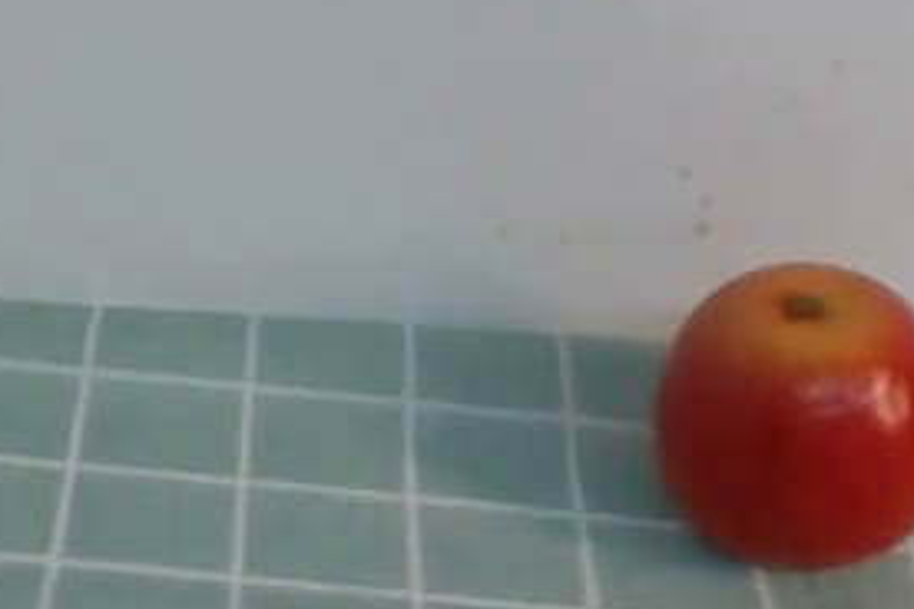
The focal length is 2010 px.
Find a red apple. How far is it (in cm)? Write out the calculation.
Position in the image: (806, 415)
Opposite edges: (808, 266), (808, 570)
Apparent size = 570 - 266 = 304 px
True size ≈ 7.9 cm
Distance = focal length · true size / apparent size = 2010 · 7.9 / 304 = 52.2 cm
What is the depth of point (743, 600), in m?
0.53
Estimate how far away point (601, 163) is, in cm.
58.6
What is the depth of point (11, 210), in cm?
58.6
